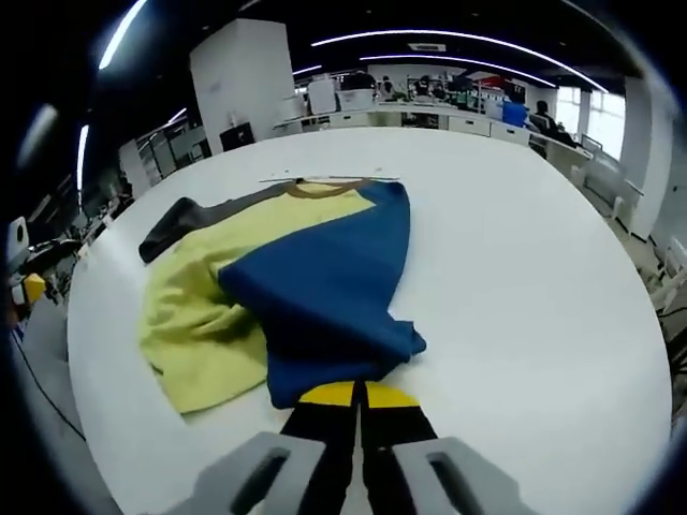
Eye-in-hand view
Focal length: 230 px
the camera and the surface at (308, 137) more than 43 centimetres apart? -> yes
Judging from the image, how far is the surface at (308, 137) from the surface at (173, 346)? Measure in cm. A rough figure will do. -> About 81 centimetres.
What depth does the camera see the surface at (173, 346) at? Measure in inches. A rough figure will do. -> It's about 6 inches away.
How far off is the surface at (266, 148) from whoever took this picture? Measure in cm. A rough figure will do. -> The depth is 71 centimetres.
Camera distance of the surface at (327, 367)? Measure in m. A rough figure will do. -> Estimated at 0.11 metres.
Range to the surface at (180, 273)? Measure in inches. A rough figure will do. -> Estimated at 6 inches.
